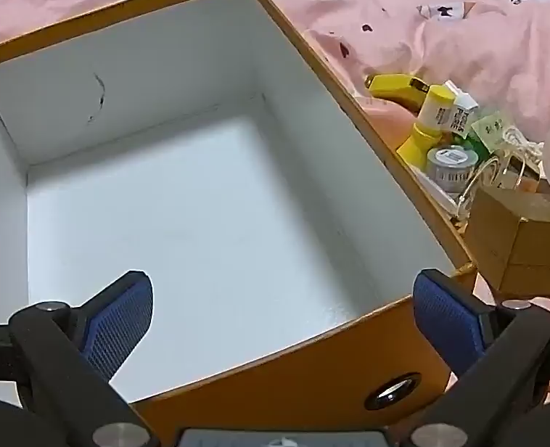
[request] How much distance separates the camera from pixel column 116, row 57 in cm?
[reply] 36.5
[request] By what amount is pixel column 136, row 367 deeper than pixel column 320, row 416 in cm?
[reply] 7.8
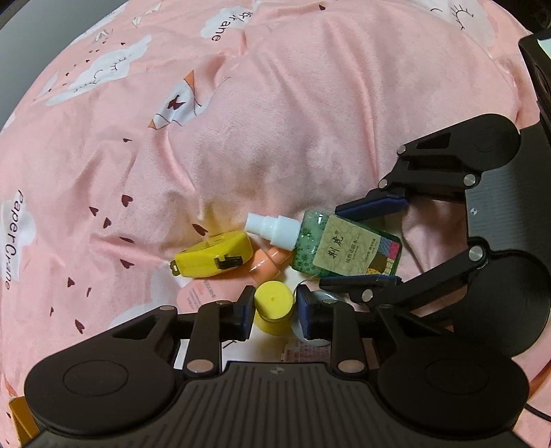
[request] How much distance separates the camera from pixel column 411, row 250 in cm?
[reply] 17.0
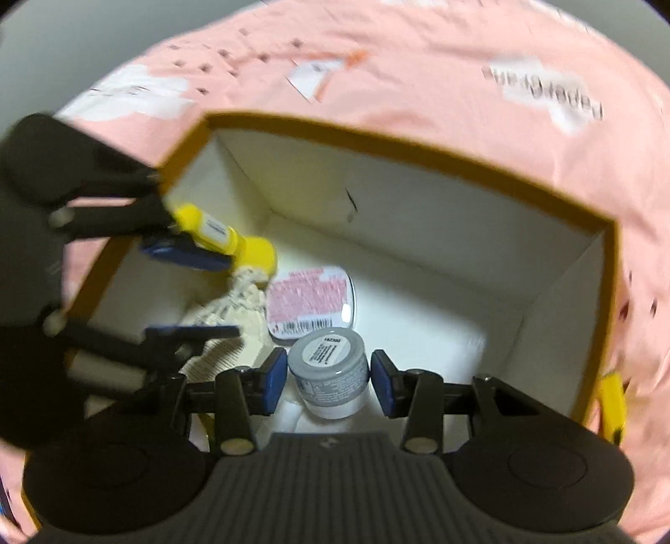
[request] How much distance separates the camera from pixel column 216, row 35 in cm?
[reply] 33.8
